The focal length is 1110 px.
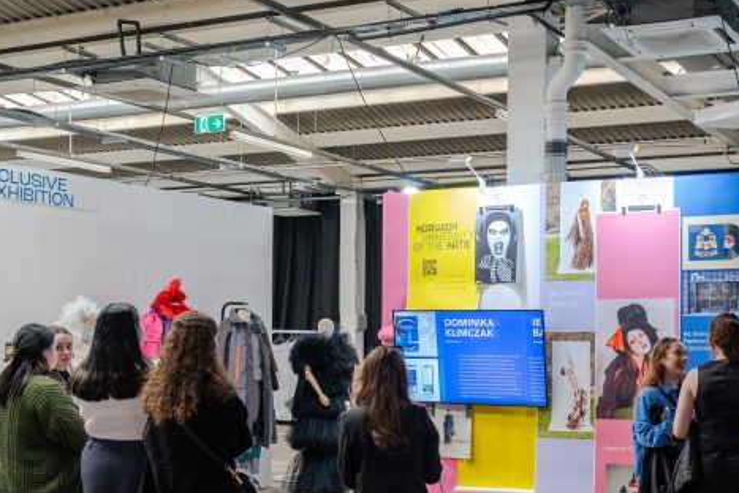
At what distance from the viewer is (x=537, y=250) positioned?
711cm

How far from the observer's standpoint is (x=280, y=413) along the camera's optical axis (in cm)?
1463

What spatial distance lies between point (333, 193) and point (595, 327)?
11294 millimetres

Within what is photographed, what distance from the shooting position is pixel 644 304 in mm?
6644

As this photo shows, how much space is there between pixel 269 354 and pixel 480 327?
3231 millimetres

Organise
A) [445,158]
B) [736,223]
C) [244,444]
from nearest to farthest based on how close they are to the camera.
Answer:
1. [244,444]
2. [736,223]
3. [445,158]

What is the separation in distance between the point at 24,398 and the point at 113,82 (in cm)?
589

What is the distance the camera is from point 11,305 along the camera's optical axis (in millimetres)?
8933

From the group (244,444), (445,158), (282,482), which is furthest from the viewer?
(445,158)

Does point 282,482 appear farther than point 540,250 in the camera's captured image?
Yes

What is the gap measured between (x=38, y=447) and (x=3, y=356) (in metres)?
4.07

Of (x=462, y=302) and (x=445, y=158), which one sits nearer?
(x=462, y=302)

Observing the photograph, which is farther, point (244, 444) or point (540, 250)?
point (540, 250)

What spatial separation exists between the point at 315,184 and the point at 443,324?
1035cm

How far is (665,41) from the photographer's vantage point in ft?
27.0

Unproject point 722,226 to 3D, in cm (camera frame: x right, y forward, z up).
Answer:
(210, 648, 13)

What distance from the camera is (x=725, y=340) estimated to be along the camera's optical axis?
4.50m

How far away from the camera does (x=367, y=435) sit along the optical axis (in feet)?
13.2

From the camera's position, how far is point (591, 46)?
25.5 ft

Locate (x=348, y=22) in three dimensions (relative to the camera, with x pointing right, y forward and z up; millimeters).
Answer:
(-134, 8926, 1718)

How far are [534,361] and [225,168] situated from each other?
9.86 metres

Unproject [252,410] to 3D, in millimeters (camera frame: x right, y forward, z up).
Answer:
(-979, 9558, -1394)

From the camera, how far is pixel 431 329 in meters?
7.36
